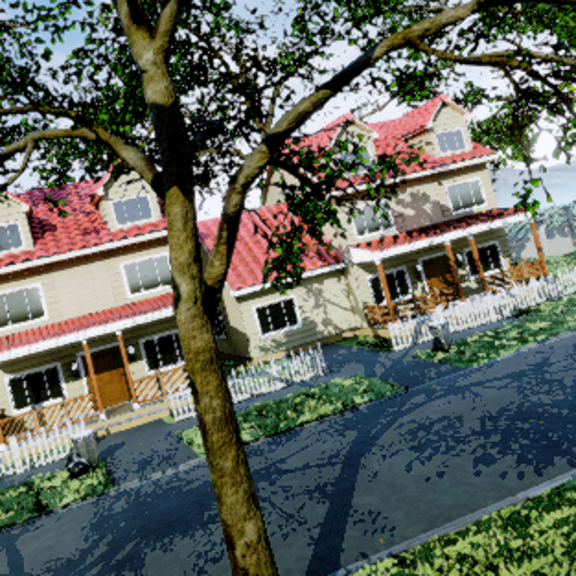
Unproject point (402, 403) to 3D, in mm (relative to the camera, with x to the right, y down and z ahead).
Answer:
(2812, 2987, 16452)

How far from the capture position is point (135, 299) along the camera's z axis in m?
21.9

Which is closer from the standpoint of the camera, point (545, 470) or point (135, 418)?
point (545, 470)

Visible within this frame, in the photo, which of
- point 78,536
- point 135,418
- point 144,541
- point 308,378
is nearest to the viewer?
point 144,541

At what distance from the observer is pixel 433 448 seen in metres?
13.0

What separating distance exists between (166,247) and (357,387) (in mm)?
9019

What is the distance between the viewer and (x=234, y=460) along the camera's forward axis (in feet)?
20.9

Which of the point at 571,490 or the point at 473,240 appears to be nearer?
the point at 571,490

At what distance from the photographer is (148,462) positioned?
15.7m

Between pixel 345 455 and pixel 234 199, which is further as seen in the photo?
pixel 345 455

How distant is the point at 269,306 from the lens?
25.2 meters

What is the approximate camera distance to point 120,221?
21.8 m

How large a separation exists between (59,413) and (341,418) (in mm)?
10602

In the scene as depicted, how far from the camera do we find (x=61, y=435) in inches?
689

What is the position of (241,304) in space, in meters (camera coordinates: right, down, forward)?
(-2.07, 0.65, 24.63)

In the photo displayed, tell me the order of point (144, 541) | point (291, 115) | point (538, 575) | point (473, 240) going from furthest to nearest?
1. point (473, 240)
2. point (144, 541)
3. point (538, 575)
4. point (291, 115)

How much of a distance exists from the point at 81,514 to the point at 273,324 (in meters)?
13.2

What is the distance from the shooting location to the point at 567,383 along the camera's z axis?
15333mm

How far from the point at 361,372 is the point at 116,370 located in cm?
885

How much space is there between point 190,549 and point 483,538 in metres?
4.72

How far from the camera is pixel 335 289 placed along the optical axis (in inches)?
1041

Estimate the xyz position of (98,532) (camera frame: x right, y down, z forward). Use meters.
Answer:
(-3.94, 5.00, 11.93)

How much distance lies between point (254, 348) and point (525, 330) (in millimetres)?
9851
